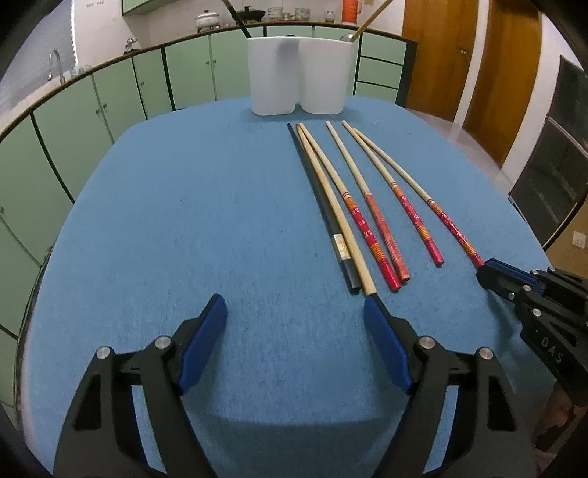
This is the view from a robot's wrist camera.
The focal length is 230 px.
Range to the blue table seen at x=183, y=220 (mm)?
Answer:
Somewhere near 161 mm.
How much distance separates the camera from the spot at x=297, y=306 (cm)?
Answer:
Roughly 12.2 cm from the viewpoint.
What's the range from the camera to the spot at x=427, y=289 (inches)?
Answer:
The depth is 5.0 in.
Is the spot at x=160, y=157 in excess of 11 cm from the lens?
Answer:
yes
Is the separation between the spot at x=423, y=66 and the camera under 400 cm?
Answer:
yes
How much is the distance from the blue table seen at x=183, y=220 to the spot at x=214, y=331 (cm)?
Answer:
It's about 10.0 cm.
